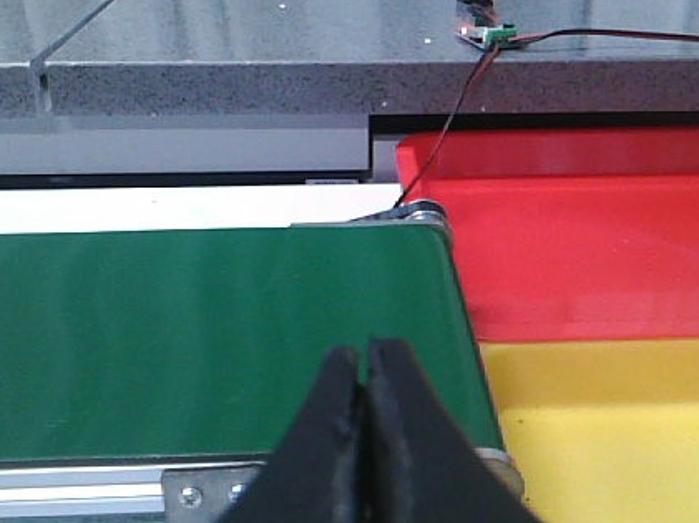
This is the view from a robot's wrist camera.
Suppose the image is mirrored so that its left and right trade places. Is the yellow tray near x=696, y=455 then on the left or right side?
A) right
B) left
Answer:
B
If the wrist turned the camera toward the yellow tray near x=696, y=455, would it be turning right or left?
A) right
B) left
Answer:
A
